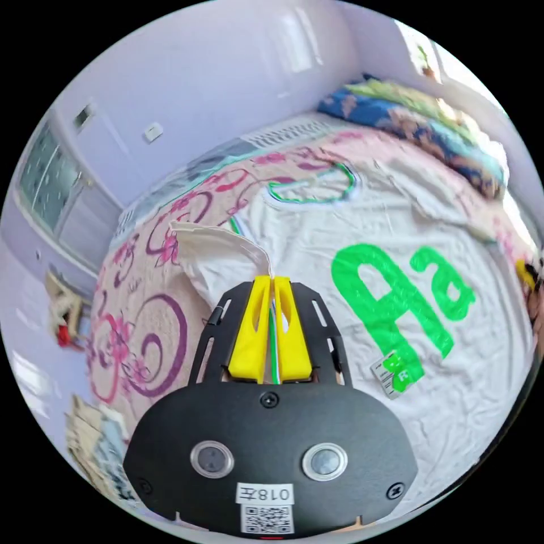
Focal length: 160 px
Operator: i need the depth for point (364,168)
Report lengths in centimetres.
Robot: About 28.0 centimetres
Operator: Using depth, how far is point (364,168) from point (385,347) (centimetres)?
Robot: About 36.4 centimetres
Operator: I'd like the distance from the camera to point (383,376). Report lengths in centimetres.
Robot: About 12.6 centimetres
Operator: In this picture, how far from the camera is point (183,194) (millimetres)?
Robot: About 496 millimetres
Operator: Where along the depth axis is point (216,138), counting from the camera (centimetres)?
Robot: About 74.6 centimetres
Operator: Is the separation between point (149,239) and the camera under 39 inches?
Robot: Yes
